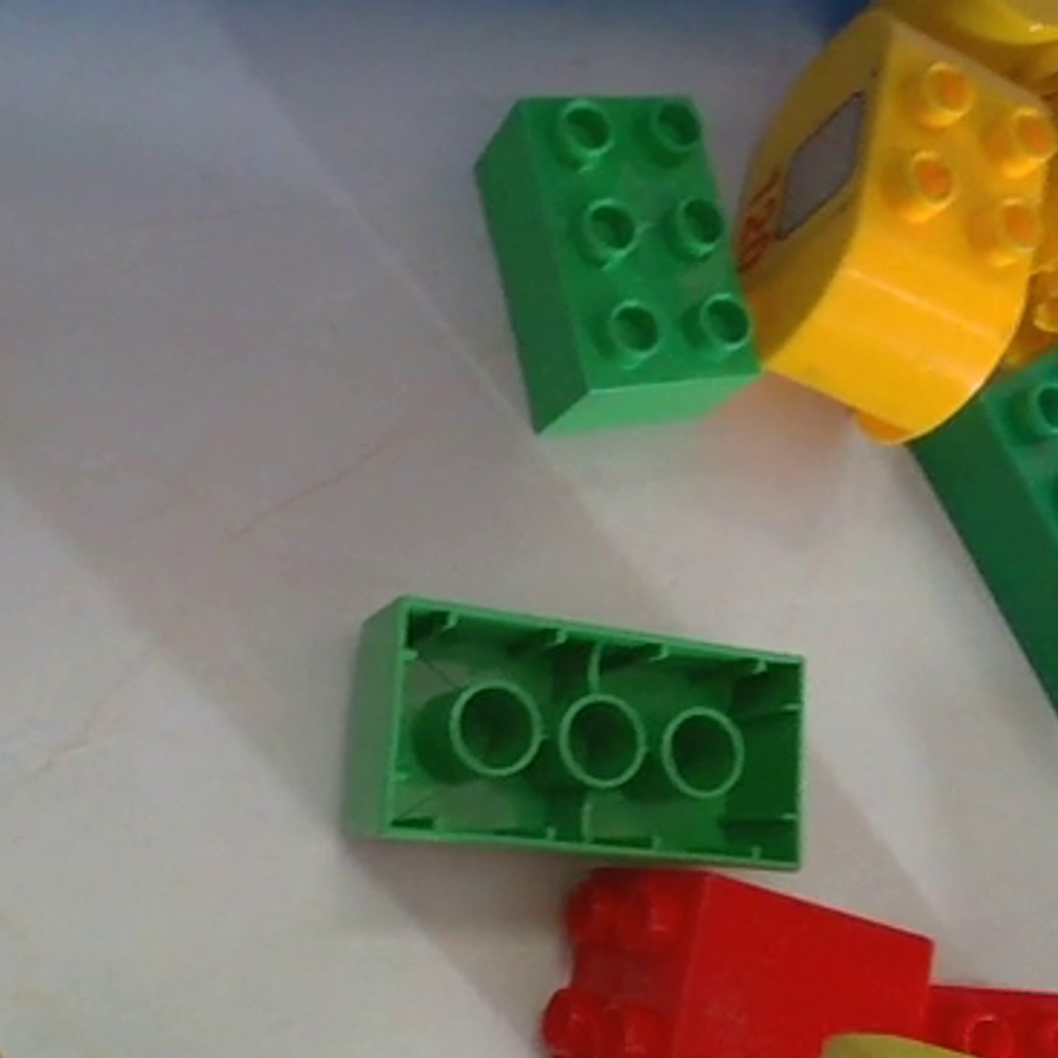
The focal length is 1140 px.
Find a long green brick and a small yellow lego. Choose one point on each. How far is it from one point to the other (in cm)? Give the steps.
Long green brick: at (1047, 474), depth ≈ 19.2 cm
Small yellow lego: at (889, 223), depth ≈ 16.4 cm
Gap in the image plane ≈ 5.1 cm
Depth gap = 19.2 − 16.4 = 2.8 cm
Distance = √(gap in the image plane² + depth gap²) = √(5.1² + 2.8²) = 5.8 cm
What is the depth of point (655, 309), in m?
0.167
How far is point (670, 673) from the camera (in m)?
0.169
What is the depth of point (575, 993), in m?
0.163
